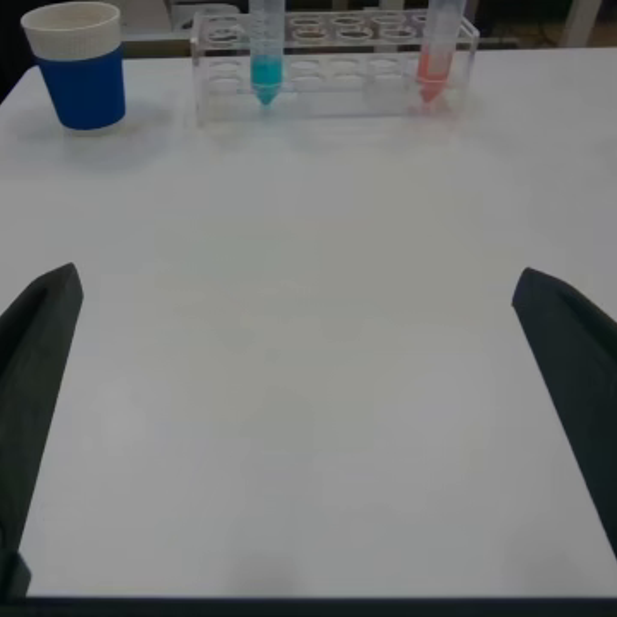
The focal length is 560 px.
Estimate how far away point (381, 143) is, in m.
0.47
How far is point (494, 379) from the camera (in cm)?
28.2
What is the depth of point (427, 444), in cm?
25.6
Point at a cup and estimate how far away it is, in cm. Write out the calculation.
Pixel: (76, 86)
Edges: (40, 69), (122, 63)
Size in pixels = √((122 − 40)² + (69 − 63)²) = 82 px
True size ≈ 6.5 cm
Depth = focal length × true size / size in pixels = 560 × 6.5 / 82 = 44.4 cm
